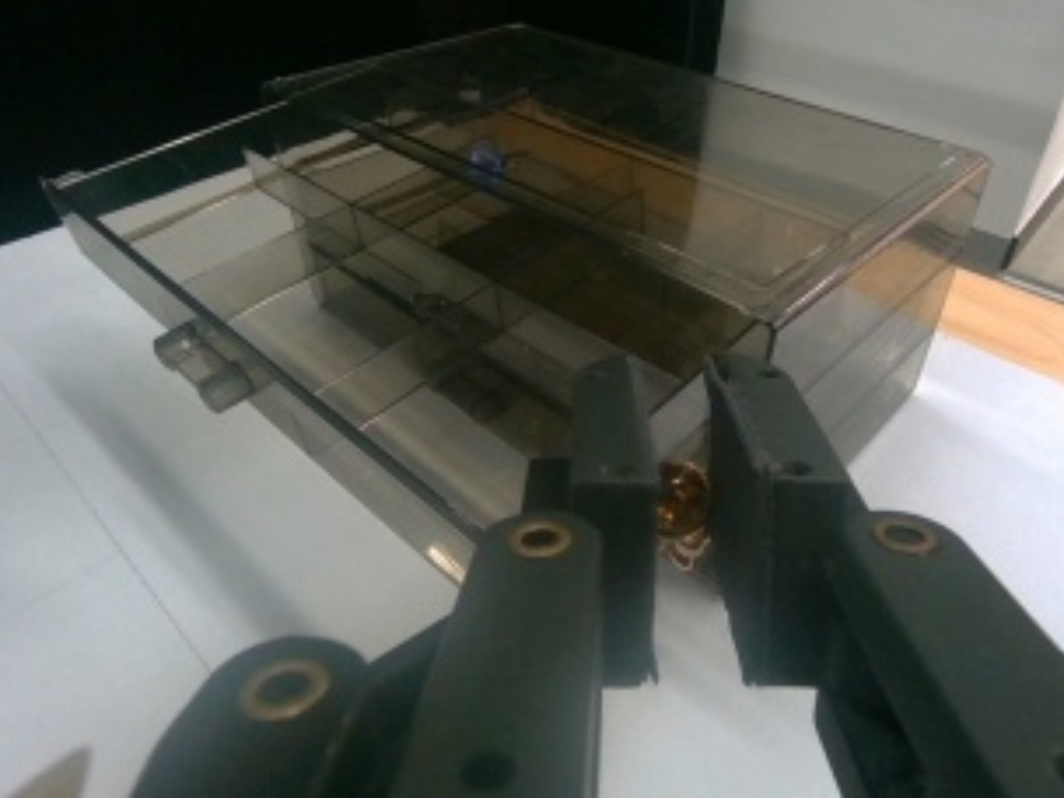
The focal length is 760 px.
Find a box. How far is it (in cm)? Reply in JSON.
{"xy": [421, 302], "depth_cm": 27.4}
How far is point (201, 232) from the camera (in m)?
0.283
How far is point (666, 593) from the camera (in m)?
0.236
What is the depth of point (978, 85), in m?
1.428
